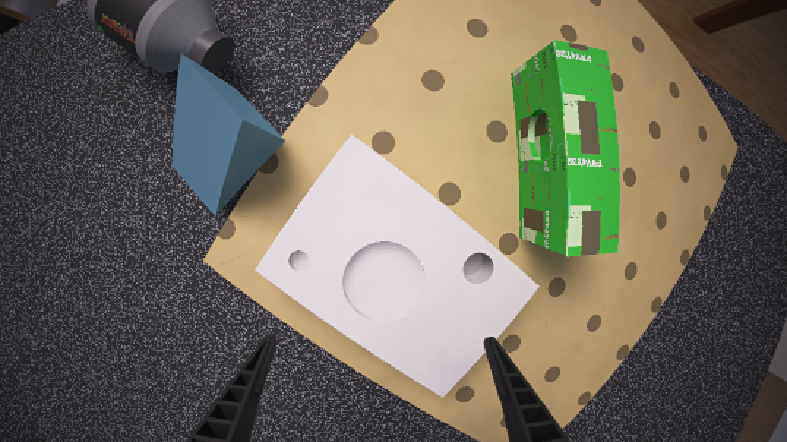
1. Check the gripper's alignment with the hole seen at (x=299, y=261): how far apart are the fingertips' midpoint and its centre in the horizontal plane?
About 2 inches.
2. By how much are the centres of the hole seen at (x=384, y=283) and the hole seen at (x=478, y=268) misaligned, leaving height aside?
About 2 inches.
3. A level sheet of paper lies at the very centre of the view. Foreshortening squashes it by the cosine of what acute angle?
About 7 degrees.
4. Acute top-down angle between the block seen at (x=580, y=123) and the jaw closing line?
About 86 degrees.
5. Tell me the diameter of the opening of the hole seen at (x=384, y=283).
About 2 inches.
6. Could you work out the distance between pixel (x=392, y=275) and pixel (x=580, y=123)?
About 6 inches.
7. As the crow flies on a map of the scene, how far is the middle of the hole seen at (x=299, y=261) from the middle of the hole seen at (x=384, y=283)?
About 2 inches.
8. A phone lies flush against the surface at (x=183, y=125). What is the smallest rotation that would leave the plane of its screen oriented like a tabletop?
About 47 degrees.
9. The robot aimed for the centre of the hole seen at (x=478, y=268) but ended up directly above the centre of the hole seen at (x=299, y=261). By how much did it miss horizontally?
About 4 inches.
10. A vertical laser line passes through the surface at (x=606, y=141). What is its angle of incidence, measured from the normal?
About 0 degrees.
